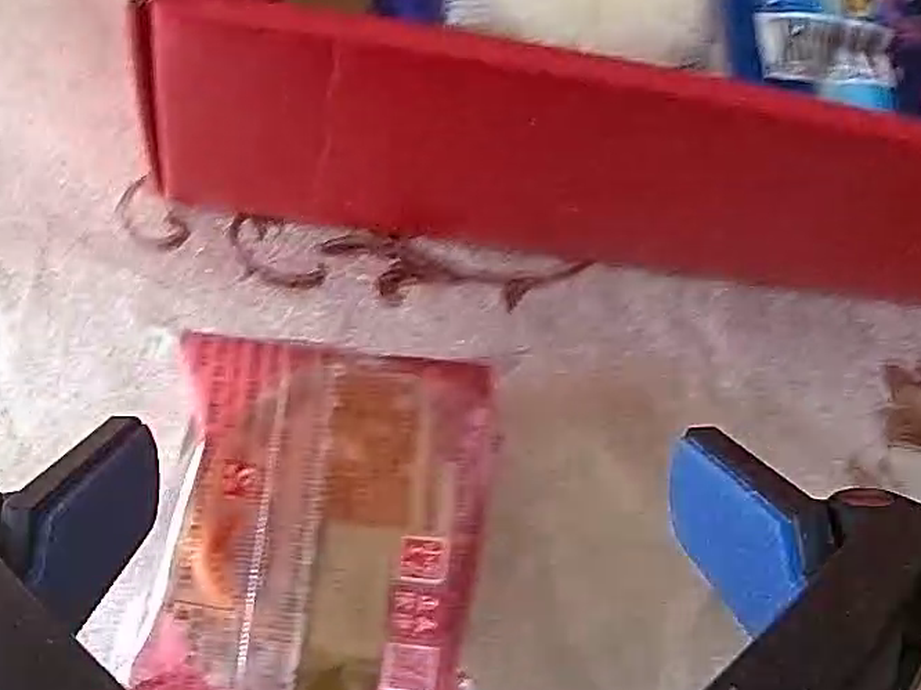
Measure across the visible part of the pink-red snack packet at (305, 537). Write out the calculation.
True size ≈ 5.2 cm
Opposite edges: (180, 519), (477, 563)
Size in the image = sqrt((477 - 180)^2 + (563 - 519)^2) = 300 px
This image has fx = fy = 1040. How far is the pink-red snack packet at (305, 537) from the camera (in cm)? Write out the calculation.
Distance from the camera = focal length * true size / size in the image = 1040 * 5.2 / 300 = 18.0 cm
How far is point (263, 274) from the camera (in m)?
0.216
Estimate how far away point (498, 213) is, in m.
0.213
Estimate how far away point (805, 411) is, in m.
0.222
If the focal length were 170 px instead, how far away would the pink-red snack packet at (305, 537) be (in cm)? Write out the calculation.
Distance from the camera = focal length * true size / size in the image = 170 * 5.2 / 300 = 2.9 cm
